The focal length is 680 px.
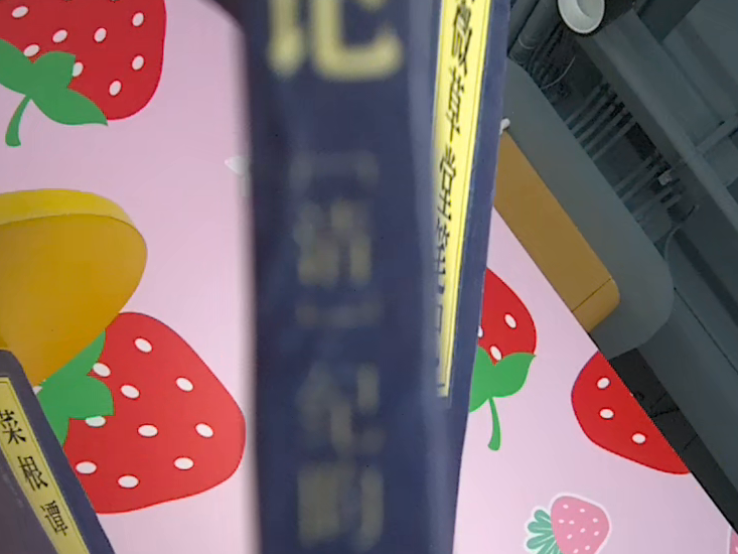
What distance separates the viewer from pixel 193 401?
0.63 meters

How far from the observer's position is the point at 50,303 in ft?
1.10

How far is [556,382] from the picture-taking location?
0.72m

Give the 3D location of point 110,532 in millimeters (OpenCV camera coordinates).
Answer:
(-219, 206, 574)

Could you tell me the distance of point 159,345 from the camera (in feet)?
2.10

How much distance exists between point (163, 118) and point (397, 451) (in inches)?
28.43

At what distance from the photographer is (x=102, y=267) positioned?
33.8 cm

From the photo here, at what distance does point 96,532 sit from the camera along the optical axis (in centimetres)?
32.6

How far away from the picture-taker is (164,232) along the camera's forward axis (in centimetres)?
67.8

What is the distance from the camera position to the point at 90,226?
0.980 ft

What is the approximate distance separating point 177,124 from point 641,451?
1.934ft

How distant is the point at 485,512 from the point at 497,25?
59.1 centimetres

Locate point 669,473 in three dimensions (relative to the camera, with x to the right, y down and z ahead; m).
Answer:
(0.329, 0.203, 0.710)

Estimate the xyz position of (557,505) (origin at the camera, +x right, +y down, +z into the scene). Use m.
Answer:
(0.194, 0.221, 0.670)

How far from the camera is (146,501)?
1.936ft
